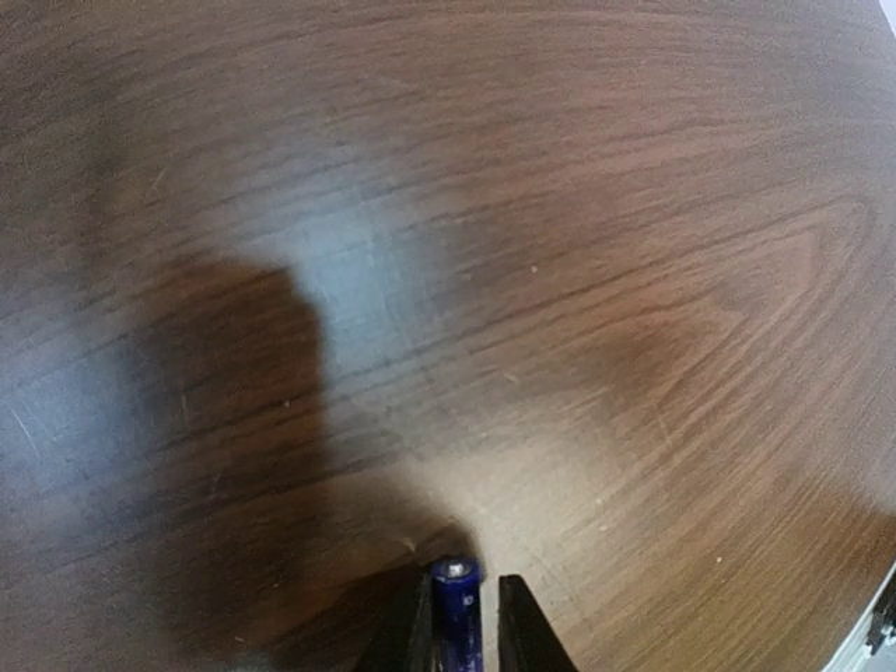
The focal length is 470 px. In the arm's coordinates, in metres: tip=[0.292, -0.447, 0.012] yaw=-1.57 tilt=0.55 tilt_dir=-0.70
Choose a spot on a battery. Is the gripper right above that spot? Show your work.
Battery: at (455, 574)
Spot straight below the gripper: (465, 594)
Error right in the image ≈ -0.002 m
Error up in the image ≈ 0.006 m
Image right, in the arm's axes = (cos(yaw), sin(yaw)) = (cos(-1.57), sin(-1.57)) = (0.001, -1.000)
Image up, in the arm's axes = (-sin(yaw), cos(yaw)) = (1.000, 0.001)
Move = error right · image right + error up · image up = -0.002 · (0.001, -1.000) + 0.006 · (1.000, 0.001) = (0.006, 0.002) m
New position = tip + move = (0.292, -0.447) + (0.006, 0.002) = (0.298, -0.445) m
Length of the move = √(0.006² + 0.002²) = 0.006 m
Lined up (within 0.02 m)? 0.006 < 0.02, so yes
